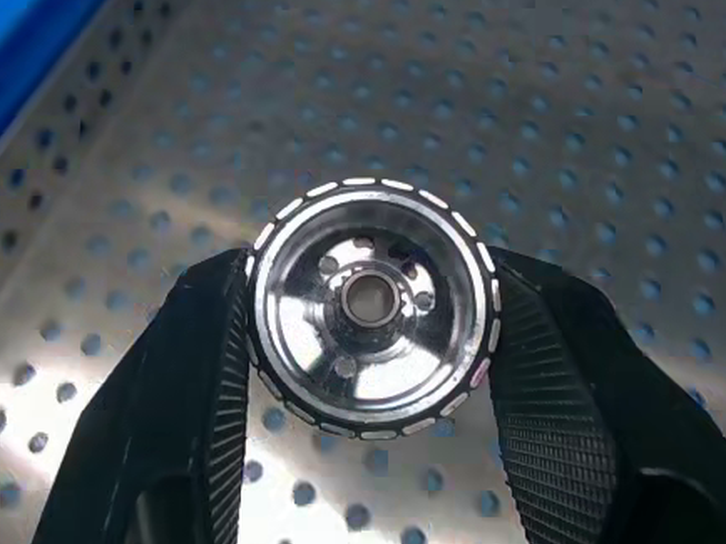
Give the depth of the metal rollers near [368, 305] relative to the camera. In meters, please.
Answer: 0.093 m
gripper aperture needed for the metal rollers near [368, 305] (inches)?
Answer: 1.3 in
